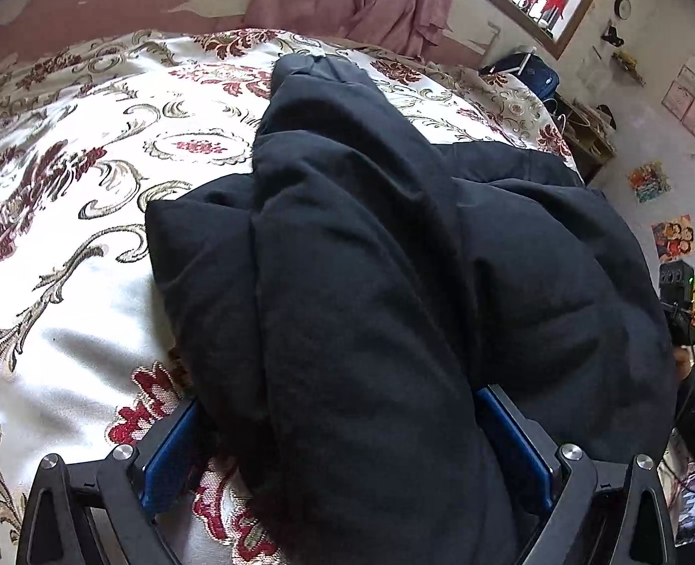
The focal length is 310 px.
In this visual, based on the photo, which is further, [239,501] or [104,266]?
[104,266]

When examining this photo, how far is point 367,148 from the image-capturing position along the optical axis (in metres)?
0.11

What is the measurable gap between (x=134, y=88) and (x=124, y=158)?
6.40 inches

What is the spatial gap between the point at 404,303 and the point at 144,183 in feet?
0.55

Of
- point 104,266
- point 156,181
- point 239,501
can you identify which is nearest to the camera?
point 239,501

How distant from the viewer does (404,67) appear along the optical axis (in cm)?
71.9

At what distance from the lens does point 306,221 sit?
0.09 m

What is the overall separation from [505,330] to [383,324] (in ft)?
0.20

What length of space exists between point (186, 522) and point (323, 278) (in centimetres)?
9.6

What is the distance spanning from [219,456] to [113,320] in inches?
2.76

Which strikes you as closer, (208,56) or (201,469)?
(201,469)

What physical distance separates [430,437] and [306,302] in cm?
5.0

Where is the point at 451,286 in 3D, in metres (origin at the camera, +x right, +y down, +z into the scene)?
(0.037, 0.001, 0.104)

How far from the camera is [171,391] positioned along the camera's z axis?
0.323 feet

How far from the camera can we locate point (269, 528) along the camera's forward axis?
0.256ft

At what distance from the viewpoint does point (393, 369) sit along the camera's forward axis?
0.08m

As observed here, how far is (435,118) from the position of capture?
42.1cm

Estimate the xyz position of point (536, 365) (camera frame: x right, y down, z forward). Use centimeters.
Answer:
(7.7, 3.3, 10.4)

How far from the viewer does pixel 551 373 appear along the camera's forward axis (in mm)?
102

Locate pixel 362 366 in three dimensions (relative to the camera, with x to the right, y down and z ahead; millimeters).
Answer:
(4, 21, 76)

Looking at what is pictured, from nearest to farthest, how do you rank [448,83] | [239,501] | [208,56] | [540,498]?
[540,498], [239,501], [208,56], [448,83]

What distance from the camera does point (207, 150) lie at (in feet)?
0.63

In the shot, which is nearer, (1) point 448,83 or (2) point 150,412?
(2) point 150,412
